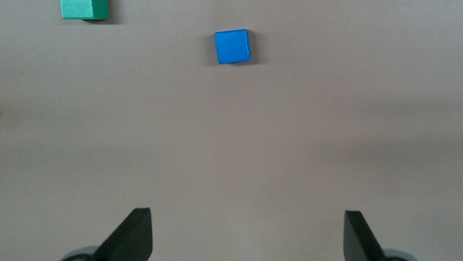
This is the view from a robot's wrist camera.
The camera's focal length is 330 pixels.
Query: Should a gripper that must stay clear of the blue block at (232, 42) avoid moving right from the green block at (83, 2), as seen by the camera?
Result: yes
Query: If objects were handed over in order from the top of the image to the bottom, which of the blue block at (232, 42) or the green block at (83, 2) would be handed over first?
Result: the green block
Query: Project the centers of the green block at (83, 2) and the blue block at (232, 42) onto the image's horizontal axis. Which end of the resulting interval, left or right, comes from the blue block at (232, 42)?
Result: right
